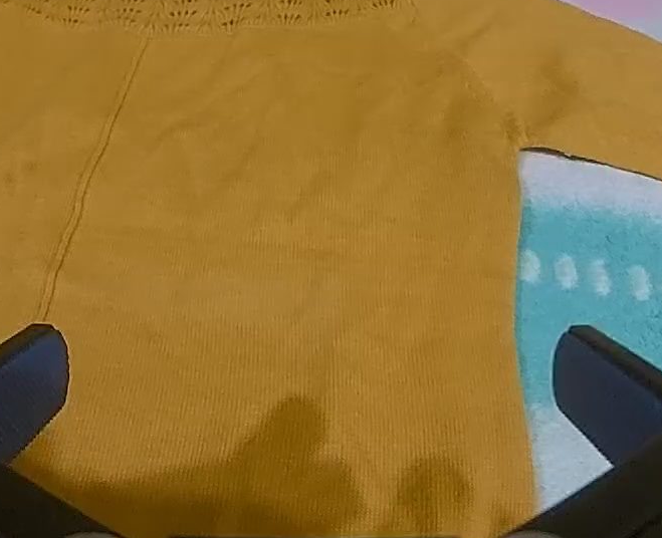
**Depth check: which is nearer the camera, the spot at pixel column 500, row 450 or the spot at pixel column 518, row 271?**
The spot at pixel column 500, row 450.

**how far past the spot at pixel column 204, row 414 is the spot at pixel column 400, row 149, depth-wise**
3.4 in.

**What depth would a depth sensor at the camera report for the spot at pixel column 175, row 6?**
16.1 in.

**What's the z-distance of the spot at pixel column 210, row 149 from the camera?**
13.4 in.

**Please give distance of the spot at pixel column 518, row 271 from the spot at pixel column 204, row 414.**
5.6 in.

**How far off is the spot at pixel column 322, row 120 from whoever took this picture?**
14.0 in.

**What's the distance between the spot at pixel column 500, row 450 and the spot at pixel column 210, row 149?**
7.4 in.

